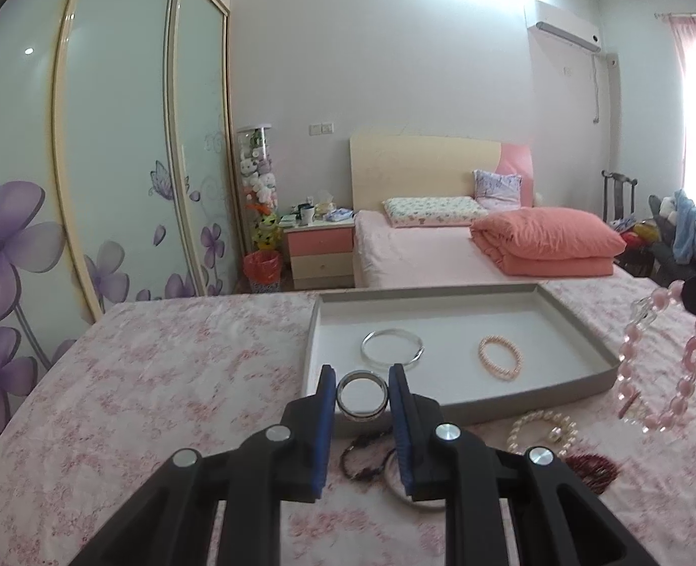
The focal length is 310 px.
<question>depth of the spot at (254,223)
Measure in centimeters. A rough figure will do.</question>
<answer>214 cm</answer>
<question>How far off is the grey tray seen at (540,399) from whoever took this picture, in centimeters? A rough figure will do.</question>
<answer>22 cm</answer>
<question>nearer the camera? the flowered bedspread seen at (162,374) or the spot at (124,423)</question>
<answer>The spot at (124,423)</answer>
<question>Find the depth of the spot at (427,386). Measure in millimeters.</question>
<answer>283 mm</answer>
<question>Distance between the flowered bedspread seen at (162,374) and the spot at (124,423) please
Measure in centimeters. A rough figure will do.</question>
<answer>9 cm</answer>
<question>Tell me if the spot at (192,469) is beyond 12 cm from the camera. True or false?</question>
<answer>False</answer>
